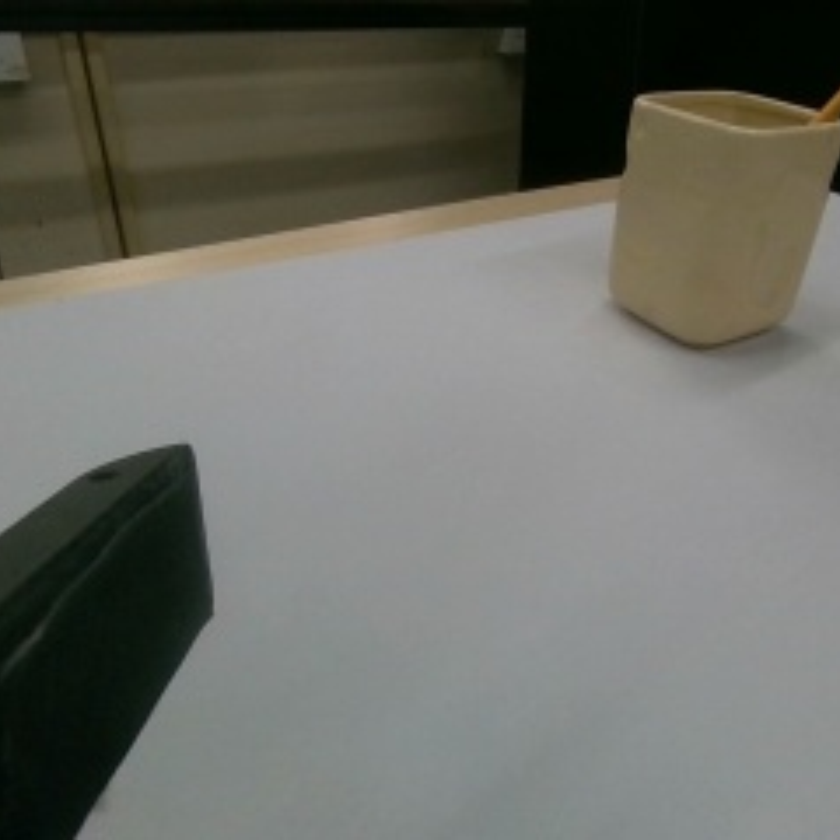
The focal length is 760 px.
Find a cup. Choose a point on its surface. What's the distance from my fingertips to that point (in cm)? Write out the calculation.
Where the fingertips would meet: at (559, 471), depth ≈ 11.4 cm
Cup: at (726, 176), depth ≈ 33.9 cm
Forward = object depth − fingertip depth = 33.9 − 11.4 = 22.5 cm
Right of the fingertips ≈ 9.4 cm
Down from the fingertips ≈ -11.7 cm
Distance = √(forward² + right² + down²) = √(22.5² + 9.4² + (-11.7)²) = 27.0 cm
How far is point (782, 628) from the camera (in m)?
0.24
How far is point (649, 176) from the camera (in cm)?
36.9
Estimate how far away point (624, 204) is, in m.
0.39
